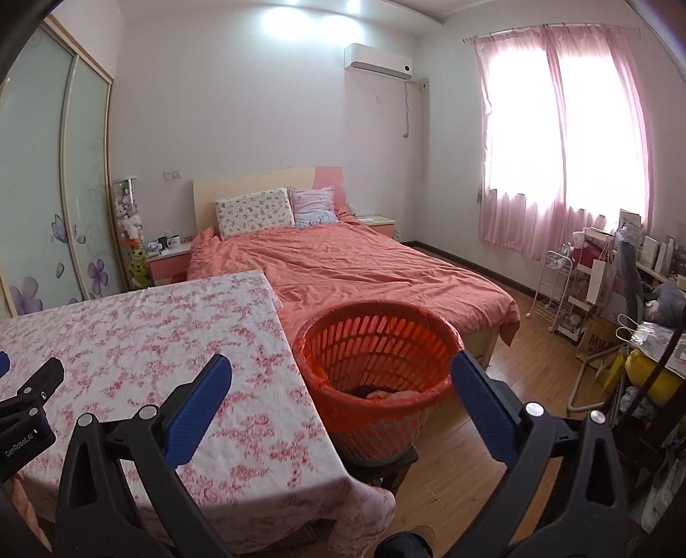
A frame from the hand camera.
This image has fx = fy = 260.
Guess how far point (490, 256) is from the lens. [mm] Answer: 2382 mm
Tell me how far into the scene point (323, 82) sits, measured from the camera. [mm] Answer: 2156 mm
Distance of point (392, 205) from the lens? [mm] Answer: 3035 mm
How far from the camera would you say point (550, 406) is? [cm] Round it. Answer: 90 cm
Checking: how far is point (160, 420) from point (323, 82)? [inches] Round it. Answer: 116 in
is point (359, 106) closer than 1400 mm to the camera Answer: no
